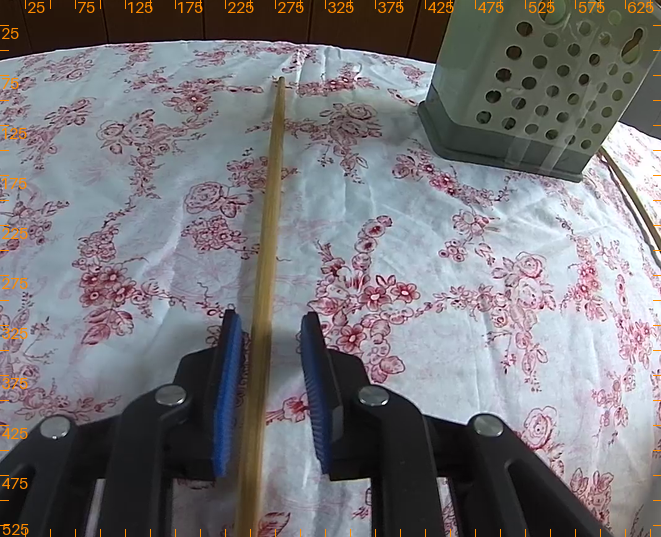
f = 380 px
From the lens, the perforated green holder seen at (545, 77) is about 16.4 cm away.
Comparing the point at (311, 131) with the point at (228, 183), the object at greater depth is the point at (311, 131).
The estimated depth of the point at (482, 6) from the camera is 14.4 cm.
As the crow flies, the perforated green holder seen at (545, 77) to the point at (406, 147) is 9.4 cm.
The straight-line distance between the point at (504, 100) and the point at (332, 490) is 20.0 cm.
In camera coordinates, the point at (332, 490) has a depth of 10.6 cm.
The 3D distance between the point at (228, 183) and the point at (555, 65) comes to 18.5 cm.
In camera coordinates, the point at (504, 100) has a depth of 18.0 cm.
